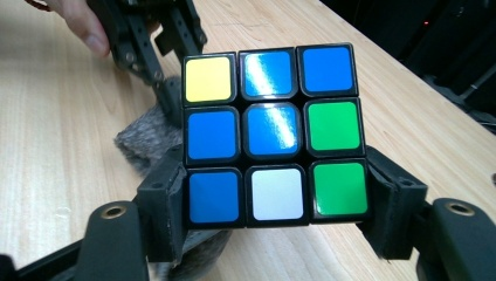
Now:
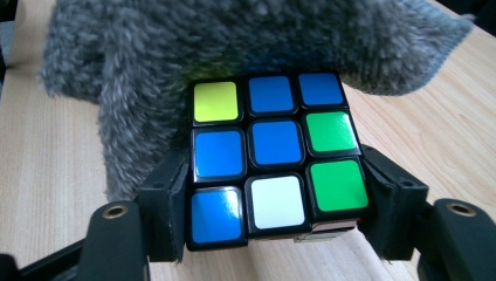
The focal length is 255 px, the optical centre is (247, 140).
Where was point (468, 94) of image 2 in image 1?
[391, 115]
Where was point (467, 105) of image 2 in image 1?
[389, 124]
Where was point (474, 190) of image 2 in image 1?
hidden
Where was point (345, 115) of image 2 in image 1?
moved
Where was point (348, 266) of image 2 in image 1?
[286, 254]
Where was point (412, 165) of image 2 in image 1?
hidden
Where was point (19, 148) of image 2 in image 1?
out of view
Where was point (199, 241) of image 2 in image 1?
moved
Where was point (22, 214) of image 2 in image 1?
out of view
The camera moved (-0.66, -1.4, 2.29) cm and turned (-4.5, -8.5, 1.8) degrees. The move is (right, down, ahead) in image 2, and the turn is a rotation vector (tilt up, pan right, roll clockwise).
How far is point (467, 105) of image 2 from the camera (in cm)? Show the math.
In image 1: (389, 124)
Lens distortion: small
Without the rotation = (389, 124) rotated by (4.5, 8.5, -1.8) degrees = (444, 95)
Disparity in x = 444 - 467 = -23 px
Pixels from centre = 444 - 247 = 197 px
Depth = (focal length × move right - pixels from centre × move ahead) / disparity = (255 × (-0.66) - 197 × 2.29) / (-23) = (-168.3 - 451.13) / (-23) = -619.43 / (-23) = 26.9 cm
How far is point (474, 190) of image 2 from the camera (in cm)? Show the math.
In image 1: hidden, so can't triangulate
Depth by eye ≈ 21.0 cm
